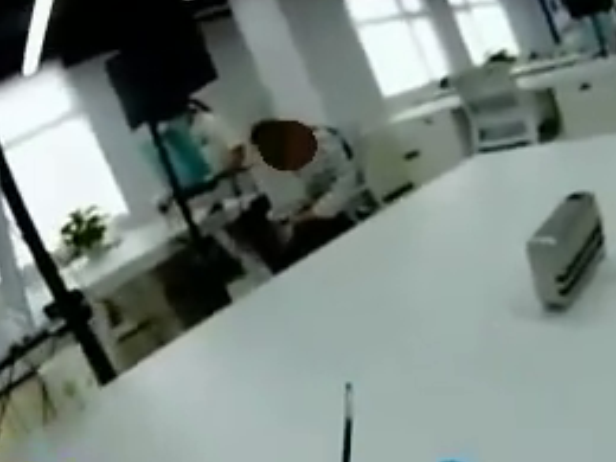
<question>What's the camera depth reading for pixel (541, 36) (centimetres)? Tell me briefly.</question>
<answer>594 cm from the camera.</answer>
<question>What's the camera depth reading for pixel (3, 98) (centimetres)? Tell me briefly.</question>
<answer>370 cm from the camera.</answer>
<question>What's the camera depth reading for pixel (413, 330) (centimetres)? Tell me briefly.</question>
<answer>47 cm from the camera.</answer>
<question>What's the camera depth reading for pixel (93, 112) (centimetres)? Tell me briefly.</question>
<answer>416 cm from the camera.</answer>
